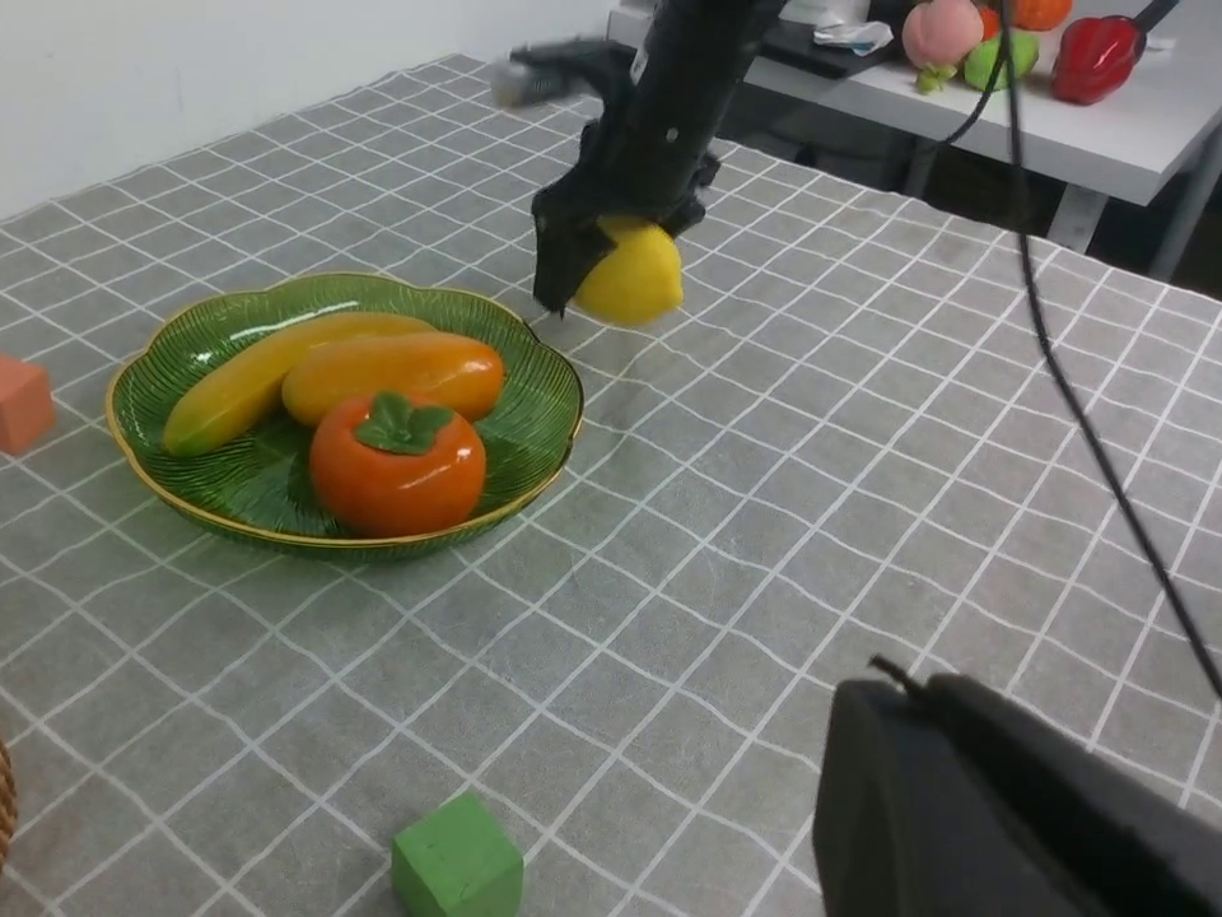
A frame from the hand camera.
Need depth of the persimmon near (396, 450) from the camera. (Unit: centimeters) Number only. 53.7
I'd like to know the width of the persimmon near (396, 450). (Unit: centimeters) Number only. 8.5
